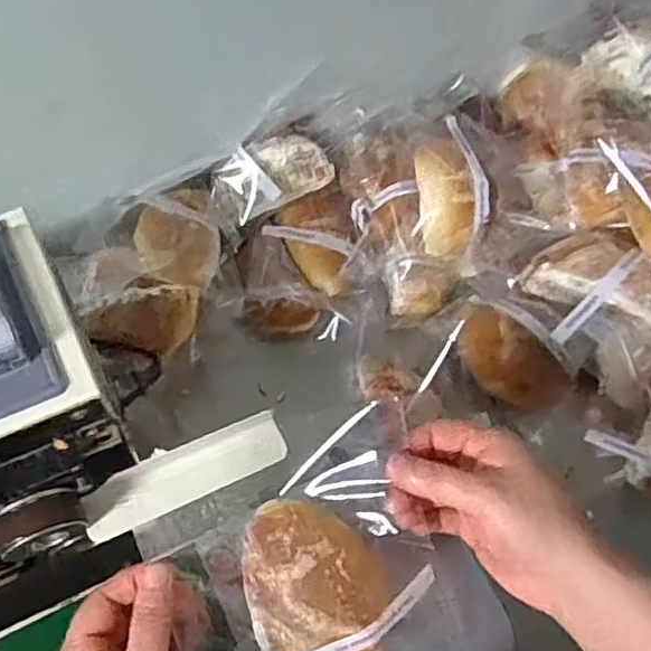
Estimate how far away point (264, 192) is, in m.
0.607
